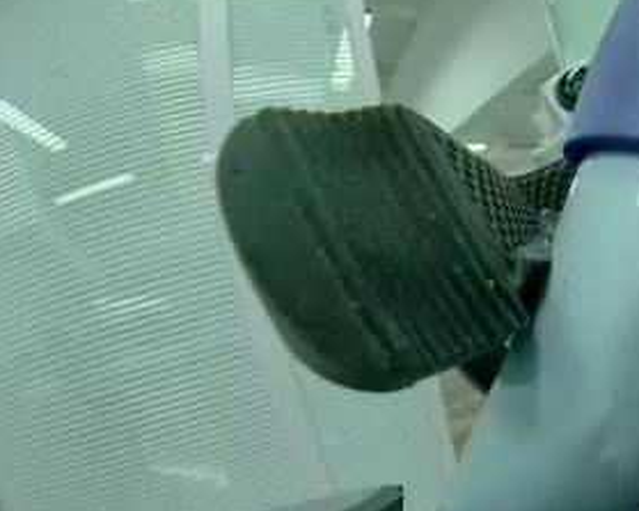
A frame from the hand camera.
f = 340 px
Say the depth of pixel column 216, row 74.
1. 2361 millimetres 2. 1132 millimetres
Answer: 2.
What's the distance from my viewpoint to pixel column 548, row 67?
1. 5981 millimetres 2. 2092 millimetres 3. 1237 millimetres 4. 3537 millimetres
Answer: 2.
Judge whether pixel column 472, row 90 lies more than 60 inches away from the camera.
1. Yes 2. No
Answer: 1.
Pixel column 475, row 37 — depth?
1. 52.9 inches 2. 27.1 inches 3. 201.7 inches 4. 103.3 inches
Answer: 4.
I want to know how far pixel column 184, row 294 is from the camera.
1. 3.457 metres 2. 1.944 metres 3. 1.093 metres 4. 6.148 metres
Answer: 3.
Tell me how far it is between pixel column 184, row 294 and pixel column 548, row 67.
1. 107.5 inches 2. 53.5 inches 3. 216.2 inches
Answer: 1.
